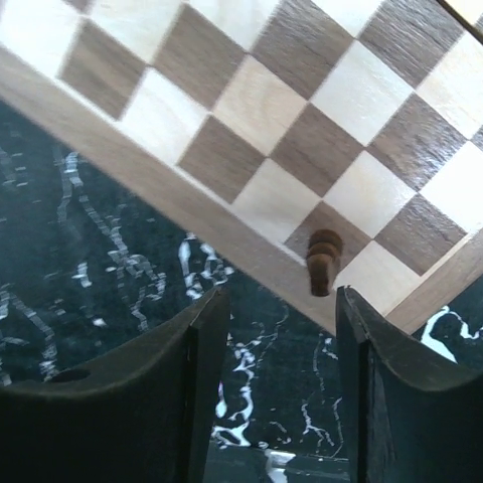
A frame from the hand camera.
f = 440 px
> How far laterally do the gripper fingers have to travel to be aligned with the board at (x=291, y=118) in millimeters?
right 4 mm
> What is the projected distance from the fingertips to the board at (x=291, y=118) along the approach direction?
Options: 77 mm | 123 mm
77 mm
